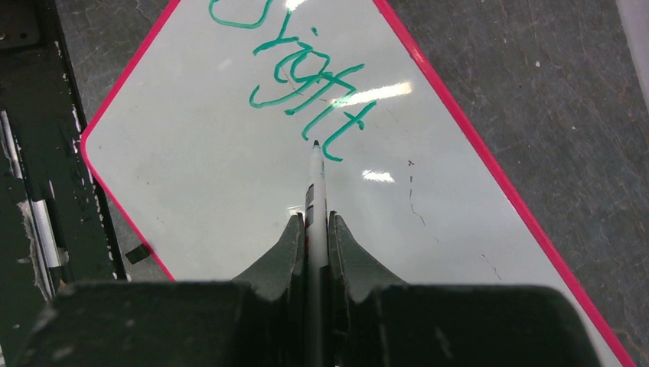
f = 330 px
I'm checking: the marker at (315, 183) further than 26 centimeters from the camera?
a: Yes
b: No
b
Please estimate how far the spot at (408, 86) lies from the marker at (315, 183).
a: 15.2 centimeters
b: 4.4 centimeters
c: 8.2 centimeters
c
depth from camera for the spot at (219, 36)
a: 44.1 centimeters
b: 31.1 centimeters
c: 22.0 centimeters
c
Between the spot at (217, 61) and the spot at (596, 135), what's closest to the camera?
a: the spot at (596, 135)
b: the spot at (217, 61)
b
